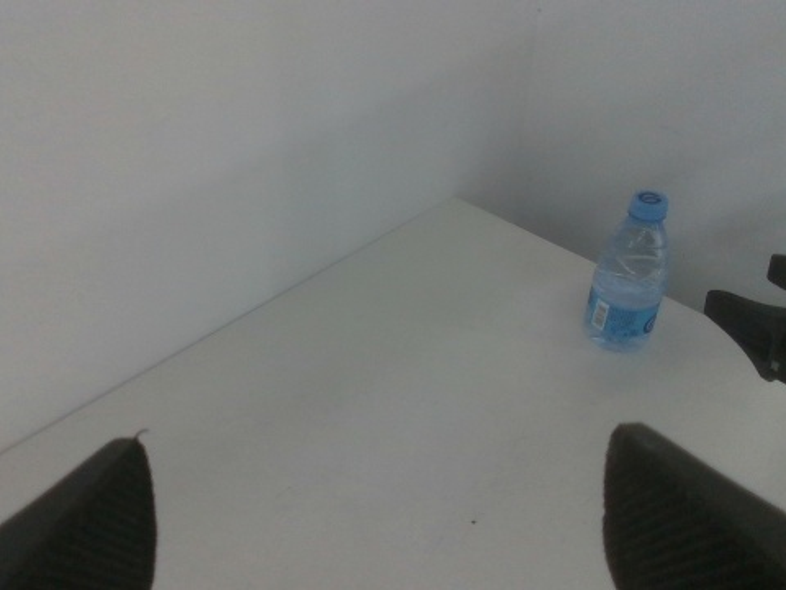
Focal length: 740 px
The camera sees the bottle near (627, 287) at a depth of 66.4 cm.
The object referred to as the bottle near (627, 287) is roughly 14.7 cm long.
